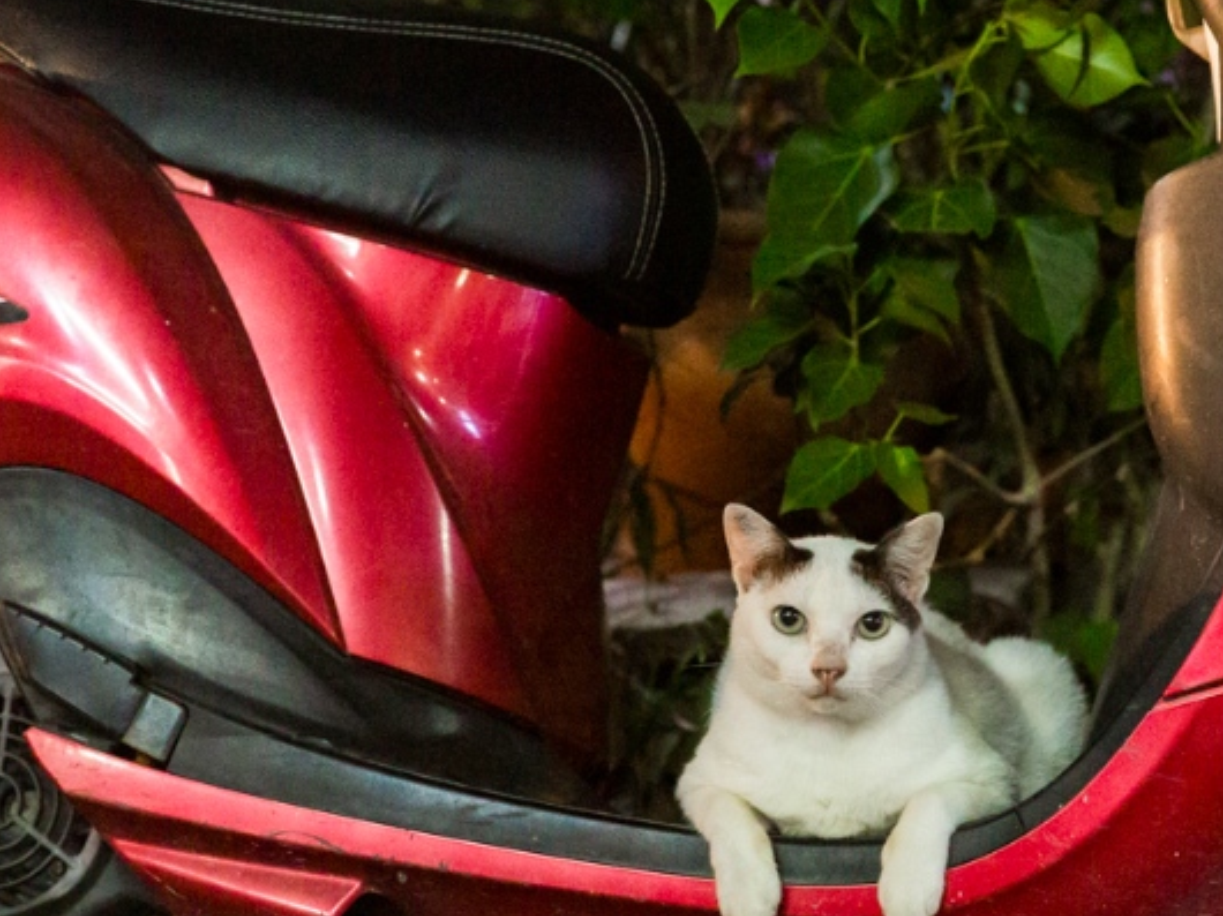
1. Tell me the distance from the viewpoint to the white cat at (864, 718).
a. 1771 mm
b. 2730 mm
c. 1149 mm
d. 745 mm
a
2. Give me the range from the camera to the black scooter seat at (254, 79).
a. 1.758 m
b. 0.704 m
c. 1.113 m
a
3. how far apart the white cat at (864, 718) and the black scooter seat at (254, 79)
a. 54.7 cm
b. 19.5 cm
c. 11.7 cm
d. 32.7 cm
a
